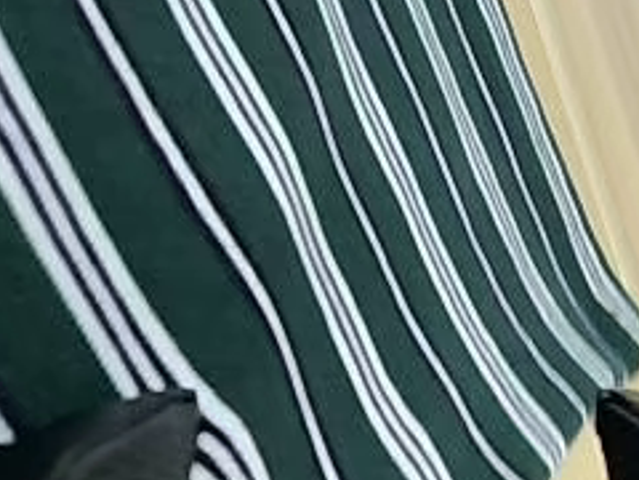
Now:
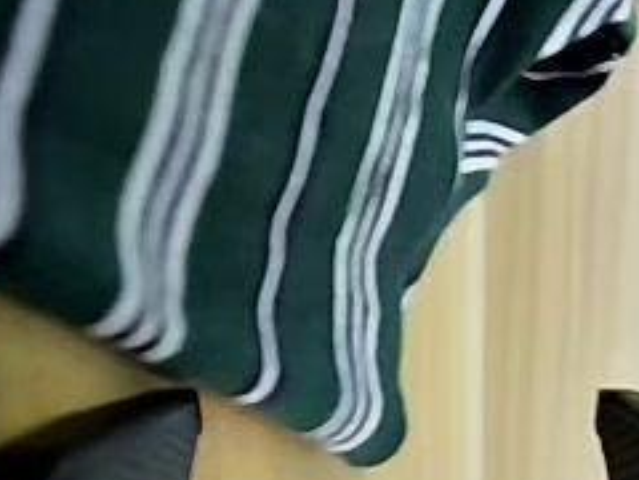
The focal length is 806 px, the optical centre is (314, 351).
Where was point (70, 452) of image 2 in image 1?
on the gripper
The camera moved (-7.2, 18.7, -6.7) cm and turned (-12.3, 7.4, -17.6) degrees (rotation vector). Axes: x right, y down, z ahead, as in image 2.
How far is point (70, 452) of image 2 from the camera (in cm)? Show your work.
Match in image 1: it moves with the camera, so can't triangulate
Depth ≈ 7.2 cm
